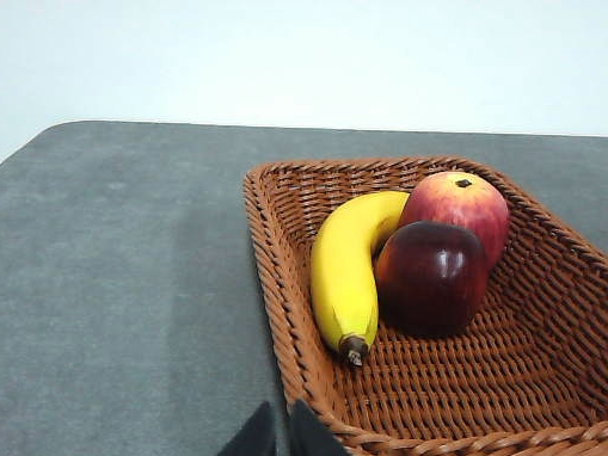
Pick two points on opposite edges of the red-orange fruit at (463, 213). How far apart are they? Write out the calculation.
Real size ≈ 6.8 cm
Edge pixels: (413, 188), (507, 236)
Size in pixels = √((507 − 413)² + (236 − 188)²) = 106 px
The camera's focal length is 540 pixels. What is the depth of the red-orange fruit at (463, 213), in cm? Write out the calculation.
Depth = focal length × real size / size in pixels = 540 × 6.8 / 106 = 34.6 cm
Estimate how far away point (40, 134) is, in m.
0.708
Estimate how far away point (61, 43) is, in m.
0.680
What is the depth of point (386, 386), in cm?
30.3
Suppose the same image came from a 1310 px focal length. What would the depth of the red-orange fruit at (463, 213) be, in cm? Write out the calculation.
Depth = focal length × real size / size in pixels = 1310 × 6.8 / 106 = 84.0 cm
